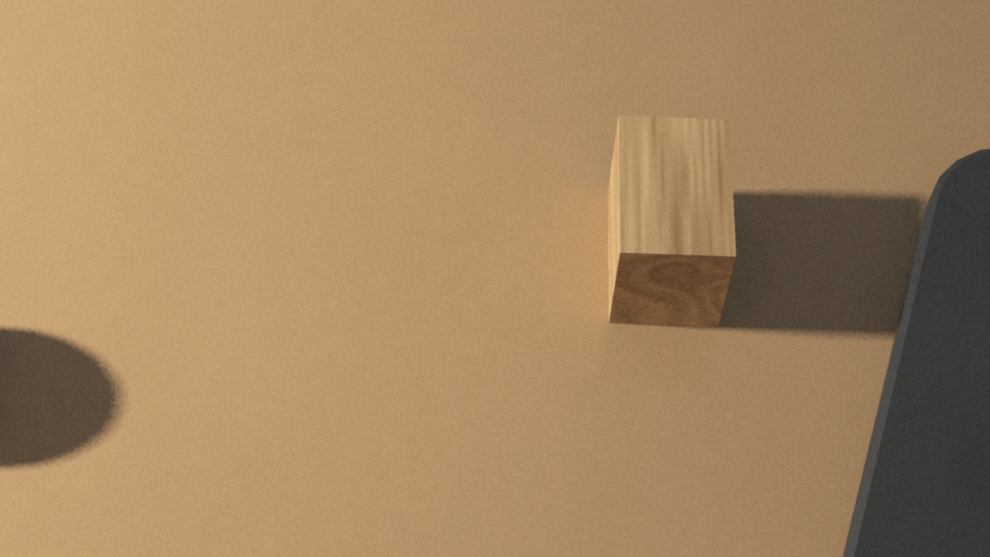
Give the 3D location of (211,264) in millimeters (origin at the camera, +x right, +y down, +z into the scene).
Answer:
(-78, -4, 526)

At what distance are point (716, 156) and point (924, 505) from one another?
0.345 feet

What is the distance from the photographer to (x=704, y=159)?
503 millimetres

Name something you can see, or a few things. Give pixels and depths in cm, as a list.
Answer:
- block (670, 221): 49.3 cm

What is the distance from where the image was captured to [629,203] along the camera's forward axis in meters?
0.496

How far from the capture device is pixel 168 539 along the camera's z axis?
19.05 inches

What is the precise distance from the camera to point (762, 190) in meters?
0.543

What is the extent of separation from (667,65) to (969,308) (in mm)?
117

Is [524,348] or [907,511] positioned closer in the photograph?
[907,511]

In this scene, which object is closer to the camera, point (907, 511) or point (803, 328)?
point (907, 511)

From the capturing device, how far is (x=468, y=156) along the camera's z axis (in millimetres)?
546

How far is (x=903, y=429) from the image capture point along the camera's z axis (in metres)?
0.494

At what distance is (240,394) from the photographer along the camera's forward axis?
0.505 metres

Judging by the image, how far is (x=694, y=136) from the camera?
507mm

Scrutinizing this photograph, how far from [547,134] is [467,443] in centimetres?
10.2

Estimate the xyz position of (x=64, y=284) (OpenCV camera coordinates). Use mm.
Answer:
(-118, 2, 521)

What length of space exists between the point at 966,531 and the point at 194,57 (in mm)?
258
